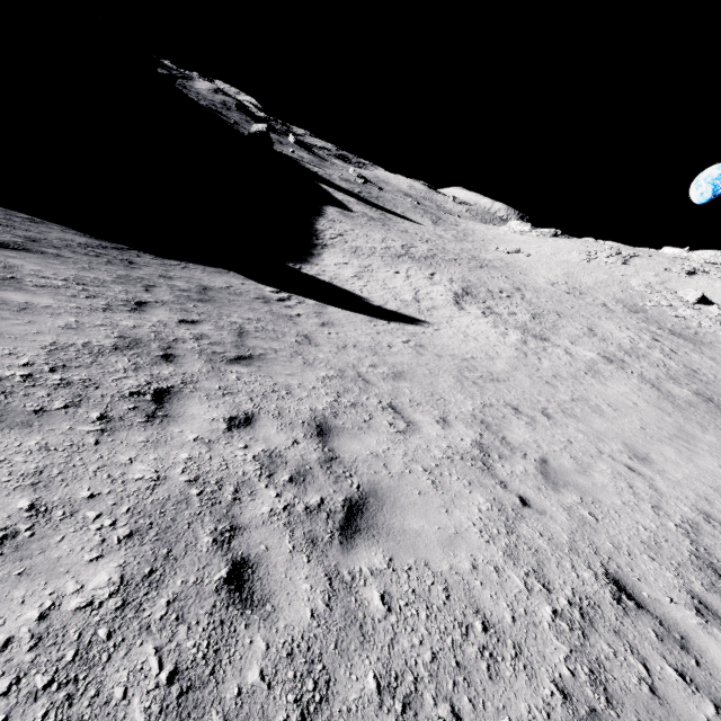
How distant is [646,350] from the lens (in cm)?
2138

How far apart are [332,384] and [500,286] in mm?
26499

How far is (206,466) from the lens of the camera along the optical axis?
141 inches

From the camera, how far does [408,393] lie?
8398 mm

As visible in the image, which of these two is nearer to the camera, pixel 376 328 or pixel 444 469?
pixel 444 469

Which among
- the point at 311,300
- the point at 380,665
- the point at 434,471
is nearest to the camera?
the point at 380,665

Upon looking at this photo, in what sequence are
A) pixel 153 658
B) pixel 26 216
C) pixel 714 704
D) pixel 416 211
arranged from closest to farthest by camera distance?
pixel 153 658, pixel 714 704, pixel 26 216, pixel 416 211

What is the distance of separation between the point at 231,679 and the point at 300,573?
844 millimetres

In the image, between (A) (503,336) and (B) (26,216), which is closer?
(B) (26,216)

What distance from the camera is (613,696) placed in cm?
269

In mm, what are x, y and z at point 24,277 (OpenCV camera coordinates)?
(-6133, -1510, 6574)

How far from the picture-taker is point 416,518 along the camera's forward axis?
3941mm

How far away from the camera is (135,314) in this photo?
701 cm

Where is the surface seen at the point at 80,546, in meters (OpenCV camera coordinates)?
(-1.84, 1.22, 2.36)

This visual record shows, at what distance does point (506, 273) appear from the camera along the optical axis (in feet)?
121

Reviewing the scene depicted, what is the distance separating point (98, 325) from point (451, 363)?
32.1 ft

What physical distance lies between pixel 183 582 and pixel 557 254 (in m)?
60.8

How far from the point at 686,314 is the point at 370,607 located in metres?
46.3

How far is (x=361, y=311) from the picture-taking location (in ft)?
54.2

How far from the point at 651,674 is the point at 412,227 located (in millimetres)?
57928

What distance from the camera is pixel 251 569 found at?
2658 millimetres

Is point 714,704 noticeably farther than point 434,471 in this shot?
No

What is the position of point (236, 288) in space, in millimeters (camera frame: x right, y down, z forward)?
(-4540, -2609, 13148)
